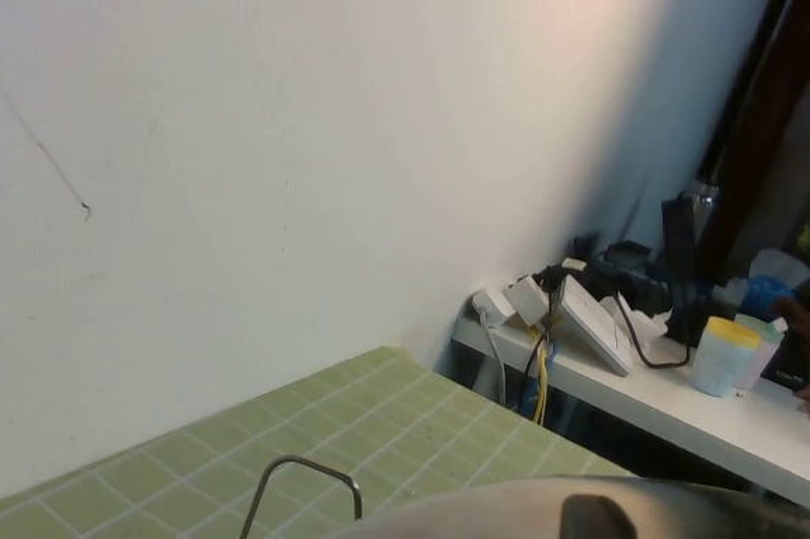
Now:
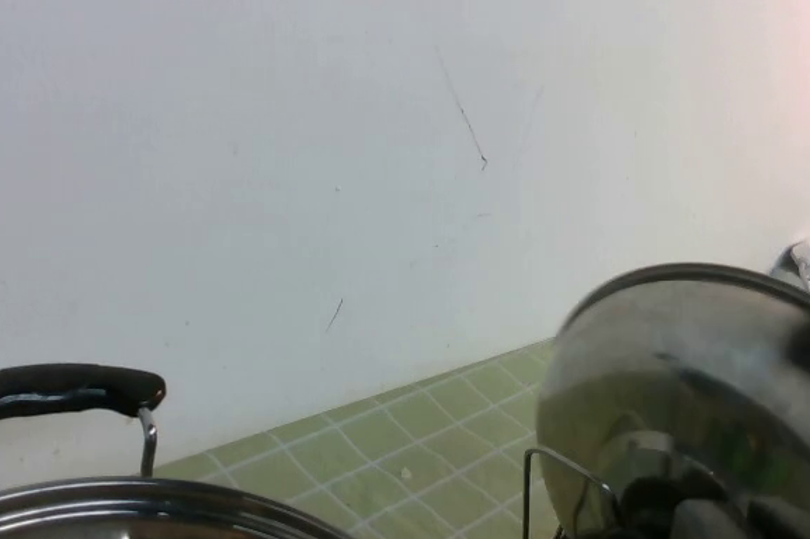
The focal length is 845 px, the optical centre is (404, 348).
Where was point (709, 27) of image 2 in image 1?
[361, 70]
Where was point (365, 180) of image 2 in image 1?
out of view
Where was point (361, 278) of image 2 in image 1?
out of view
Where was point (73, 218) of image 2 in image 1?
out of view
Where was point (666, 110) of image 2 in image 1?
[323, 158]
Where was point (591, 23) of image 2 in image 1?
[217, 48]
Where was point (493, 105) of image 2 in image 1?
[95, 137]
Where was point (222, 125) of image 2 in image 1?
out of view
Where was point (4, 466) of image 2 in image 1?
out of view
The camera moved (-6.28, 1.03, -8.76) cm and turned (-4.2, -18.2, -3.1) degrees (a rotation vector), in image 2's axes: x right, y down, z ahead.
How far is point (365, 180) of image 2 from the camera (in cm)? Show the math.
In image 1: out of view, so can't triangulate
Estimated depth ≈ 49.0 cm
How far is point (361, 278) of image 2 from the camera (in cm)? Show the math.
In image 1: out of view, so can't triangulate
Estimated depth ≈ 53.1 cm
